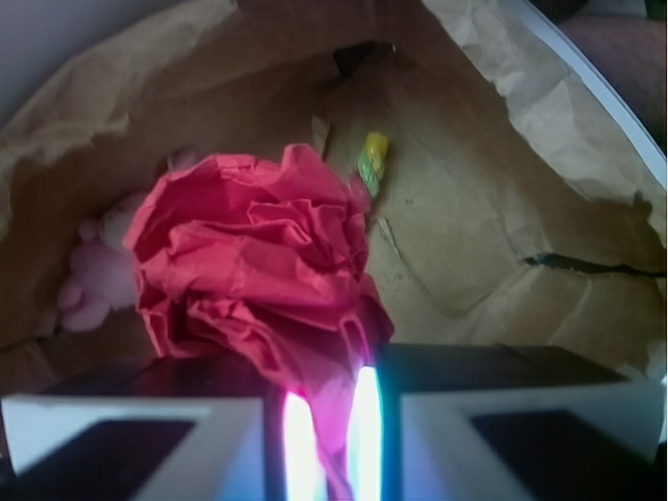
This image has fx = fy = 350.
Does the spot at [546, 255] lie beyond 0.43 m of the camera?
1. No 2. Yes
1
